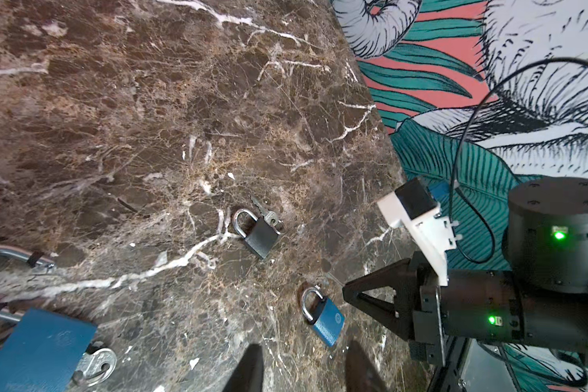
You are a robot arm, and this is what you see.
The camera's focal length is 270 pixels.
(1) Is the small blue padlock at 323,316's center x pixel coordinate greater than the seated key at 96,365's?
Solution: yes
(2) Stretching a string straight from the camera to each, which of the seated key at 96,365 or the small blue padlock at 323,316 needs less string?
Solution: the seated key
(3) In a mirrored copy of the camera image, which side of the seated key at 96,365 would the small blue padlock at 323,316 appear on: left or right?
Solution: left
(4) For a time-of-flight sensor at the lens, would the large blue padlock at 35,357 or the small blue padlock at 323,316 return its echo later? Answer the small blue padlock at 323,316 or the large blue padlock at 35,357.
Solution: the small blue padlock
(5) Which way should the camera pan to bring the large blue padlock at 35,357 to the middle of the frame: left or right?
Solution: left
